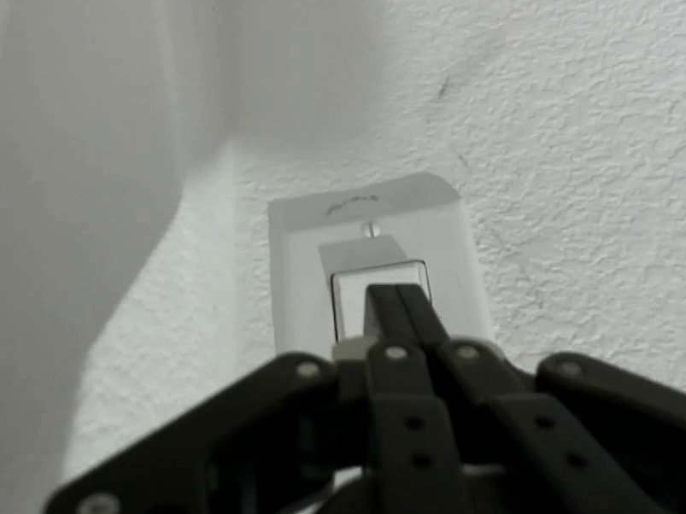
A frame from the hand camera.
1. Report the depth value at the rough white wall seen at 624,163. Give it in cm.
approximately 22.7 cm
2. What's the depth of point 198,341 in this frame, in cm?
approximately 19.8 cm
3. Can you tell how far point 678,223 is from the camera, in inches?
approximately 8.4 in
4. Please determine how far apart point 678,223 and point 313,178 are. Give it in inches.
approximately 4.9 in
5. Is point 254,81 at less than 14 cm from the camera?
nope
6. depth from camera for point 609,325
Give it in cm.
approximately 20.4 cm
